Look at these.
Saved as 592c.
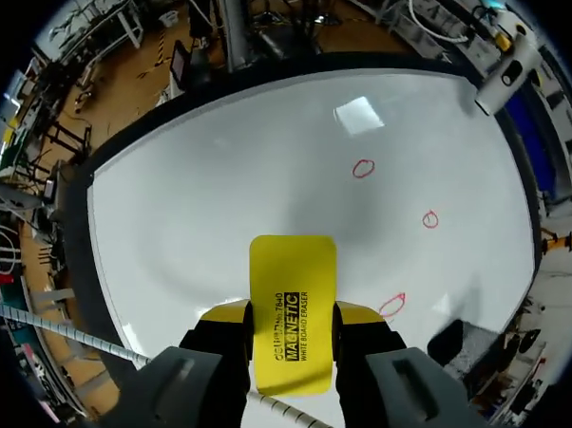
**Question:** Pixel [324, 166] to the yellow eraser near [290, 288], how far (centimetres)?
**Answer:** 15.2 centimetres.

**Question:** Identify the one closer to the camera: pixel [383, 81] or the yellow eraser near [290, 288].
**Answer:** The yellow eraser near [290, 288].

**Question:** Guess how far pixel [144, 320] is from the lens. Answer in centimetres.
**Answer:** 17.9 centimetres.

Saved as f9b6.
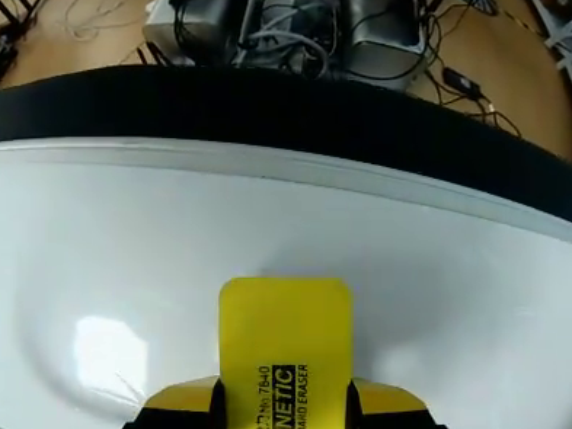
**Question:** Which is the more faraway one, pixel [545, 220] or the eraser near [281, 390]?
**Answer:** Pixel [545, 220].

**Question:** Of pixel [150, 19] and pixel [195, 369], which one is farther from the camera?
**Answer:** Pixel [150, 19].

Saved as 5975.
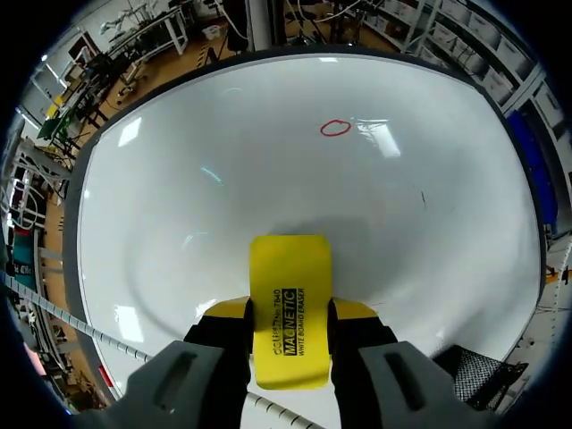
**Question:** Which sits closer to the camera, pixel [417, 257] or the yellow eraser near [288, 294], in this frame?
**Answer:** The yellow eraser near [288, 294].

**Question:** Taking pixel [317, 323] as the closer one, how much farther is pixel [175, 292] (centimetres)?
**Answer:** 3.9 centimetres.

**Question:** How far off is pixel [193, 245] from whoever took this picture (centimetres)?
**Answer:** 13.9 centimetres.

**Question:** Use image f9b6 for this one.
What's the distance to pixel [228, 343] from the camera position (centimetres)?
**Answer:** 9.3 centimetres.

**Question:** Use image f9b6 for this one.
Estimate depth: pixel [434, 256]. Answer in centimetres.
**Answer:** 15.5 centimetres.

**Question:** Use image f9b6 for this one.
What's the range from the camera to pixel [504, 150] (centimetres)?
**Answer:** 17.5 centimetres.

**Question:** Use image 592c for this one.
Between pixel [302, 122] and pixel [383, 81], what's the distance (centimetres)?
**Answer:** 16.7 centimetres.

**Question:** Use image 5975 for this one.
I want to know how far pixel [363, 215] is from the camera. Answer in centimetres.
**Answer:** 14.1 centimetres.

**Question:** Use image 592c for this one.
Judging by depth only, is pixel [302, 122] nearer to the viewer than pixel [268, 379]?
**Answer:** No.

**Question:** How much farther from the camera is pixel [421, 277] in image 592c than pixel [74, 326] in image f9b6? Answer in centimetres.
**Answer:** 6.1 centimetres.

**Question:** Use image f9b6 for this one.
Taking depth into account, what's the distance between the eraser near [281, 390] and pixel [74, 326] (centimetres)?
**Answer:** 12.5 centimetres.

